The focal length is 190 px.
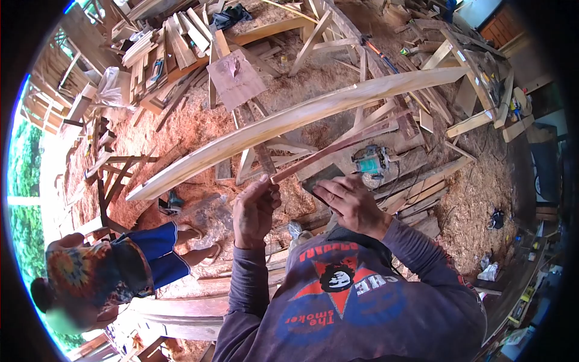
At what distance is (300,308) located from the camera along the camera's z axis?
10.69 inches

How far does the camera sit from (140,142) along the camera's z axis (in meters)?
1.595

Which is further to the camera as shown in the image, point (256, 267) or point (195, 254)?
point (195, 254)

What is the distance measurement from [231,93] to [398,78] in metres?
0.715

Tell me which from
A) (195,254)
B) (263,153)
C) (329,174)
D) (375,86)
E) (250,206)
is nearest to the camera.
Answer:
(250,206)

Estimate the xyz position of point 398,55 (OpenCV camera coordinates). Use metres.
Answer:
(1.314, -1.595, 1.577)

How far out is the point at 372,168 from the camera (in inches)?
52.86

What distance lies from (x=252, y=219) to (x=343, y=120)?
1445 mm

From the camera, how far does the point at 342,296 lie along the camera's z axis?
0.267 m

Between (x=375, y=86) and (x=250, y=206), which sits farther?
(x=375, y=86)

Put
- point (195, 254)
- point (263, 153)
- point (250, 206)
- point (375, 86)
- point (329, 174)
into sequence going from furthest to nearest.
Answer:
point (195, 254)
point (263, 153)
point (375, 86)
point (329, 174)
point (250, 206)

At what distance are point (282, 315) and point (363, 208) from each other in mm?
247

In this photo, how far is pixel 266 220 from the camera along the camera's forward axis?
14.09 inches

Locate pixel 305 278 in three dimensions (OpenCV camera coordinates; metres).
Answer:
(0.030, 0.206, 0.371)

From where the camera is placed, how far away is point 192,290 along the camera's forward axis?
1546 millimetres

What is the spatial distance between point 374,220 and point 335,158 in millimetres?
1133

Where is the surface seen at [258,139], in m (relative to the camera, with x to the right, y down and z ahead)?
(-0.127, -0.177, 0.692)

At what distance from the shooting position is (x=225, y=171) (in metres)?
1.481

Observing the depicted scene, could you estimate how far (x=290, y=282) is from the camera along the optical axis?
384 millimetres

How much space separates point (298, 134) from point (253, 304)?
138.4 cm

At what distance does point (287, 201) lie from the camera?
4.939 feet

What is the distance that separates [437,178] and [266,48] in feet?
7.275

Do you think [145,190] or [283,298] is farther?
[145,190]
